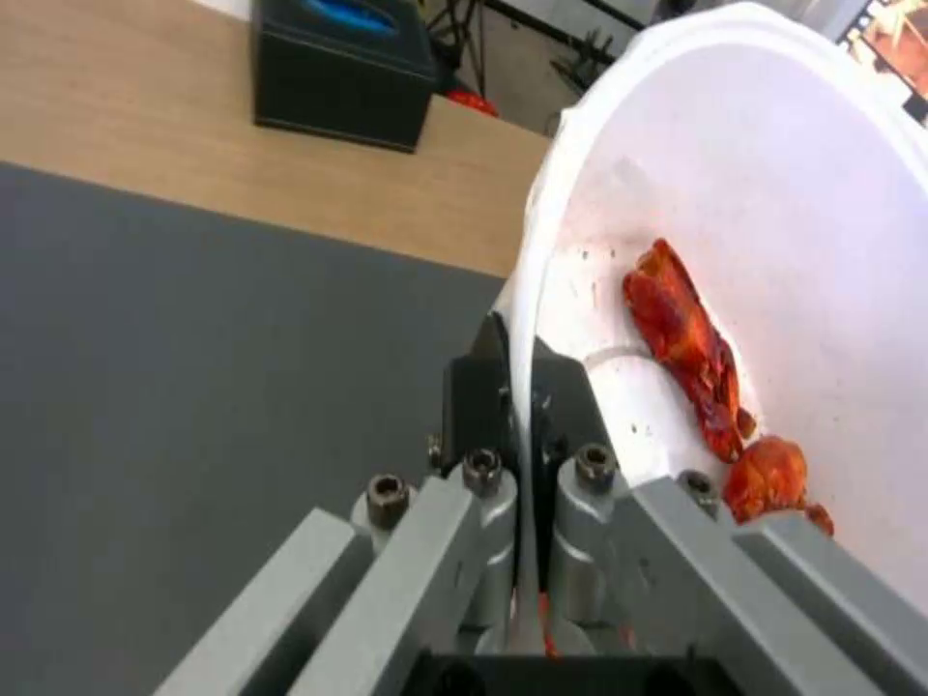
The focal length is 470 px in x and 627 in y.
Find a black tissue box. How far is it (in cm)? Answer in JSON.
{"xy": [343, 69], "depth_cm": 52.6}
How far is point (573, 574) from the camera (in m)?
0.098
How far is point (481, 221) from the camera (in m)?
0.634
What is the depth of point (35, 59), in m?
0.461
